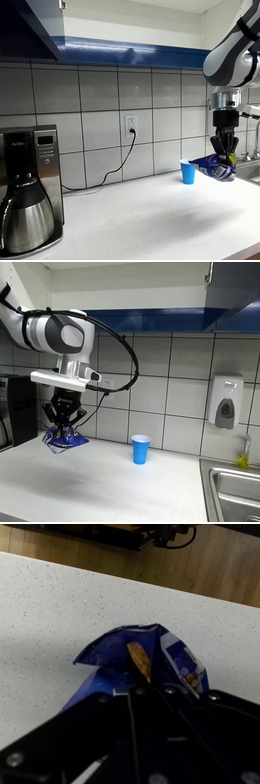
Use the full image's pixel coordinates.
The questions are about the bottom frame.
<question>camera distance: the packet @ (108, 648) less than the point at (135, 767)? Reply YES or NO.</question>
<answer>NO.</answer>
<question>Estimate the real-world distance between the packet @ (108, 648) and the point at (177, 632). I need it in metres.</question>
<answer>0.280</answer>
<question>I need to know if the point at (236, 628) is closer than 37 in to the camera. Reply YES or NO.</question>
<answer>YES.</answer>
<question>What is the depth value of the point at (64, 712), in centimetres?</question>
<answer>10.9</answer>
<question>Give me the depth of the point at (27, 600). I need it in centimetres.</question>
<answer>34.8</answer>
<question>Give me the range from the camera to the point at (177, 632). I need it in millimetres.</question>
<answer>429</answer>
